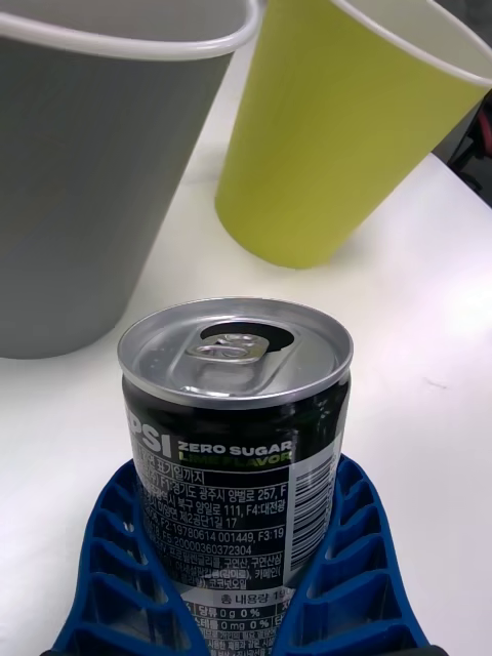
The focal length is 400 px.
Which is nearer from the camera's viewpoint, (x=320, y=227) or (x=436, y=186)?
(x=320, y=227)

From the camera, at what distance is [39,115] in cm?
13.9

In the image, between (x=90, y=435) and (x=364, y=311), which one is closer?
(x=90, y=435)

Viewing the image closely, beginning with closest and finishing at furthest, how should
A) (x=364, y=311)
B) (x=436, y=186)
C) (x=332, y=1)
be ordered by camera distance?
(x=332, y=1), (x=364, y=311), (x=436, y=186)

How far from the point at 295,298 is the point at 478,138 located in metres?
2.17

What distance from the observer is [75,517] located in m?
0.25

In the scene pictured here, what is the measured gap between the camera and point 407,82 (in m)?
0.26

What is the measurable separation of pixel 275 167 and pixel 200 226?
117 mm

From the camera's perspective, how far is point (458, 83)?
267mm

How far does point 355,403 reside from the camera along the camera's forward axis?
385 millimetres

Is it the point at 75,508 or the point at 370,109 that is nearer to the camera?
the point at 75,508

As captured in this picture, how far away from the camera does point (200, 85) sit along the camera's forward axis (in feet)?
0.54

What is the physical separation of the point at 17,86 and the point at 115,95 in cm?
3.1

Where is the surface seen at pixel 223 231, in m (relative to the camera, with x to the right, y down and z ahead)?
(-0.023, -0.109, 0.443)

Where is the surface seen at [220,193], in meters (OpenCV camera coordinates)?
(-0.025, -0.144, 0.423)

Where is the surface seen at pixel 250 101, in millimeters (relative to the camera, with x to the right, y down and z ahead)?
(5, -191, 336)

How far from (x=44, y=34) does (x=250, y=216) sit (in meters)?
0.29

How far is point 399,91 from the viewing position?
27.0cm

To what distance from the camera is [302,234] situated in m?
0.40

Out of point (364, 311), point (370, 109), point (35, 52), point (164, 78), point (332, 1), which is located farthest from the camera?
point (364, 311)

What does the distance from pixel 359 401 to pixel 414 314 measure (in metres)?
0.17

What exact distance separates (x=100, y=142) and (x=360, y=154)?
22.6cm

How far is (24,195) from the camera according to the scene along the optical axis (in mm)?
165
